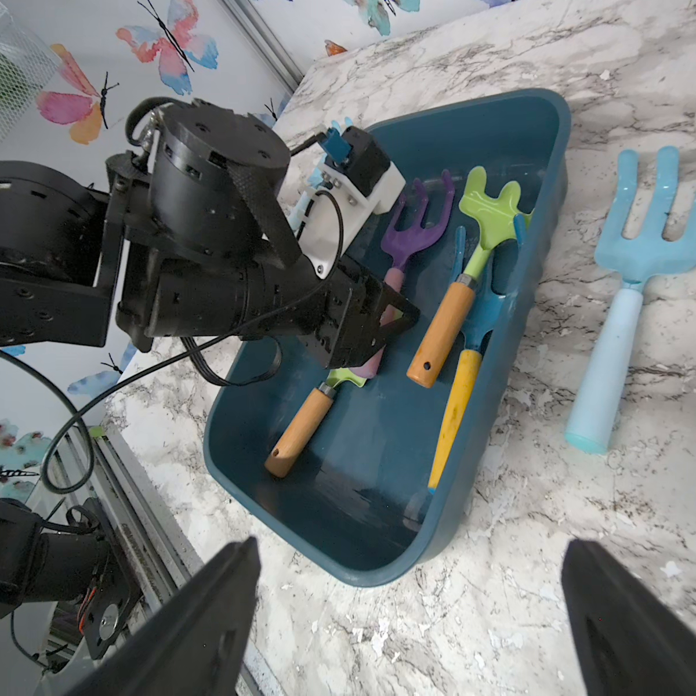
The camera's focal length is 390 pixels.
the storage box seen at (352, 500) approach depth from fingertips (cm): 17
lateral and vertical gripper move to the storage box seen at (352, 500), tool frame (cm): 4 to the left and 16 down
